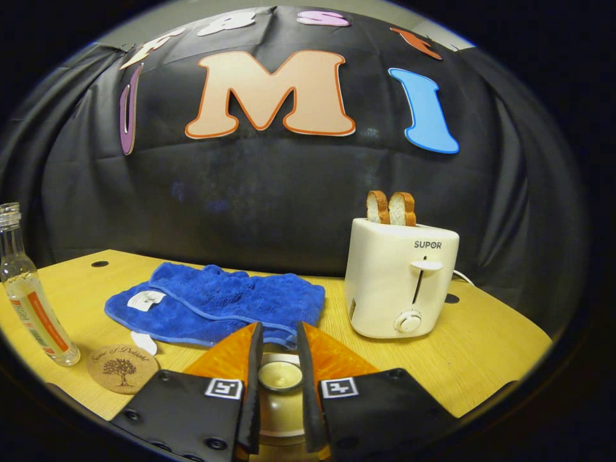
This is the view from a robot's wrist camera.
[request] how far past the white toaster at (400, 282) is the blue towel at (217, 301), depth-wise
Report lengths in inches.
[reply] It's 1.8 inches farther away.
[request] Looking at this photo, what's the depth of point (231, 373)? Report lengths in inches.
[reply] About 2.6 inches.
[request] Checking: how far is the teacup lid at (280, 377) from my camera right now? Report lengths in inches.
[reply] The teacup lid at (280, 377) sits about 3.3 inches away.
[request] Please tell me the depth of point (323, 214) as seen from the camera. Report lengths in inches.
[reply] Roughly 17.3 inches from the viewpoint.
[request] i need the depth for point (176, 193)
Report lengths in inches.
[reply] That's 16.3 inches.
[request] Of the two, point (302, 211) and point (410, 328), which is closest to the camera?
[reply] I'd say point (410, 328).
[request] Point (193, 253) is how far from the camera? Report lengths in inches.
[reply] 18.4 inches, roughly.
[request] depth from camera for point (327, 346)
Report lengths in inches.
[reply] Somewhere near 3.9 inches.
